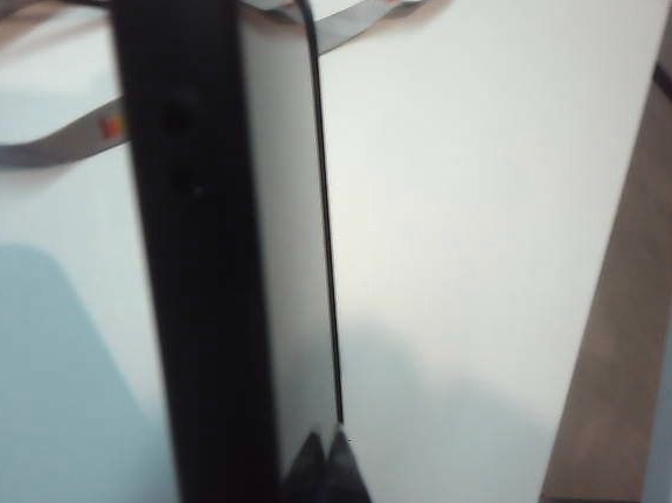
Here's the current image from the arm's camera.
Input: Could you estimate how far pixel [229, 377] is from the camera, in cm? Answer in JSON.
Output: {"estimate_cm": 7.0}
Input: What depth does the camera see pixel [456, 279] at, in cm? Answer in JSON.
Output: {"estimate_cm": 25.7}
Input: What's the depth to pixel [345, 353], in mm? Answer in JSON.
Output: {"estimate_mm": 214}
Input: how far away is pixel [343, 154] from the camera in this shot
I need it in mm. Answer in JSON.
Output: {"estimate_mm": 238}
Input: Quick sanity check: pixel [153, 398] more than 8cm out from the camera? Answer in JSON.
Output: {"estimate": true}
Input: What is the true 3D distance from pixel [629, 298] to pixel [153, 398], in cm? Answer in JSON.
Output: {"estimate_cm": 167.8}
